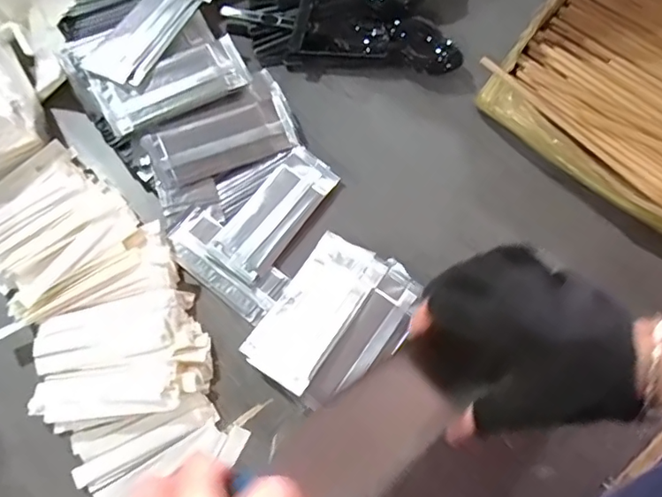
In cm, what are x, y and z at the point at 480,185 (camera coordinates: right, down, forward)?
(12.7, -5.4, 45.4)

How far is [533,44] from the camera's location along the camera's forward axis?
0.48 m

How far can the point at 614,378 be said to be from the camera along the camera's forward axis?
28.2 centimetres

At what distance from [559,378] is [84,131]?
0.45 metres

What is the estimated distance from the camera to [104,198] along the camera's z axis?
428 mm

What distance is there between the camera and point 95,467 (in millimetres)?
371

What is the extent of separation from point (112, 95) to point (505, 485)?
16.65 inches

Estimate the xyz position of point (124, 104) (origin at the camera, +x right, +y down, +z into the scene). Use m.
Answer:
(-0.171, -0.118, 0.441)

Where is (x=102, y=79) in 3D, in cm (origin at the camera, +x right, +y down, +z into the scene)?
(-19.0, -14.0, 44.3)

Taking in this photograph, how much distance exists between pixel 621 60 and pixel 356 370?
362 mm

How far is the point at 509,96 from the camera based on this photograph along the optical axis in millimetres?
458

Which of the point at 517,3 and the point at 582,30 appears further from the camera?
the point at 517,3

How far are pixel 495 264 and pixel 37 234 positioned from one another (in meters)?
0.33

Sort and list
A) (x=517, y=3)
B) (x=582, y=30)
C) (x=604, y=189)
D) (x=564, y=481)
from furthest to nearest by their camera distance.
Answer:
1. (x=517, y=3)
2. (x=582, y=30)
3. (x=604, y=189)
4. (x=564, y=481)

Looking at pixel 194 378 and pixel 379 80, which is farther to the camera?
pixel 379 80

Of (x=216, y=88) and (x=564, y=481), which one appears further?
(x=216, y=88)

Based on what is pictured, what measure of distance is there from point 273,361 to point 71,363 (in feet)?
0.48

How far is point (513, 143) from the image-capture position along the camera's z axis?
19.09 inches

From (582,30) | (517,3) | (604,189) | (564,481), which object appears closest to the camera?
(564,481)

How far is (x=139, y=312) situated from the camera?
0.39 m

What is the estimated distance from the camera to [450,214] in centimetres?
44.4

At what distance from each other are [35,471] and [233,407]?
0.14 metres

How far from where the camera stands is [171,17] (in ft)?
1.55
